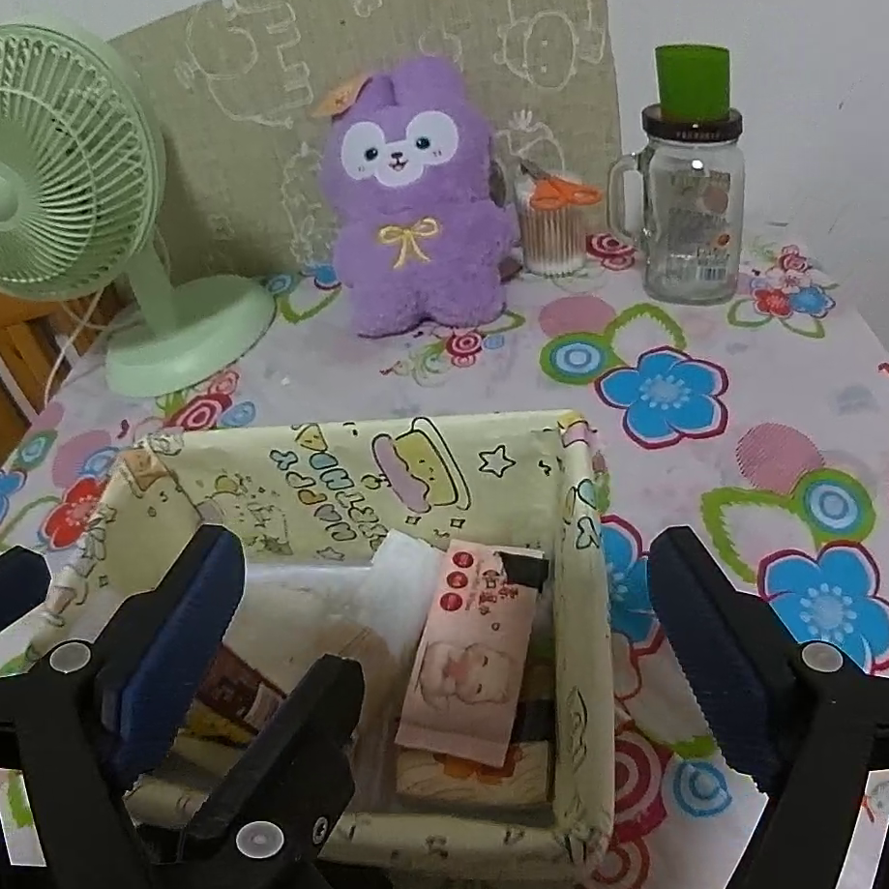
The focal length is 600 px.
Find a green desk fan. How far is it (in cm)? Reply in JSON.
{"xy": [32, 151], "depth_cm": 29.0}
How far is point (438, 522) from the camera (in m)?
0.250
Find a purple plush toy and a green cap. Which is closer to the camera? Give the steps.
Purple plush toy: at (425, 238), depth ~ 42.5 cm
Green cap: at (693, 73), depth ~ 33.2 cm
Compare the depths: 33.2 < 42.5
Answer: green cap
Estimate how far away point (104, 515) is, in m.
0.217
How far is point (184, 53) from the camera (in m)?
0.461
